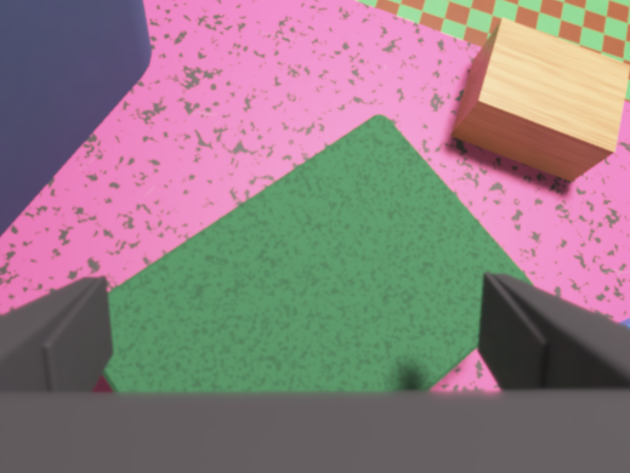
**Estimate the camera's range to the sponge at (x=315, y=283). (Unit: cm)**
Approximately 15 cm.

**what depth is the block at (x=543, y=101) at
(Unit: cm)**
Approximately 20 cm.

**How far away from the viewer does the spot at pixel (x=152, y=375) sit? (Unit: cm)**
Approximately 14 cm.

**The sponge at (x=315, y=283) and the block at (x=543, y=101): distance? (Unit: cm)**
Approximately 10 cm.

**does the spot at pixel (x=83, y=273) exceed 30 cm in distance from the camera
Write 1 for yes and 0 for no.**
0

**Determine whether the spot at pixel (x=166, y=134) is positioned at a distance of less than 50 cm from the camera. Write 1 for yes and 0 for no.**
1

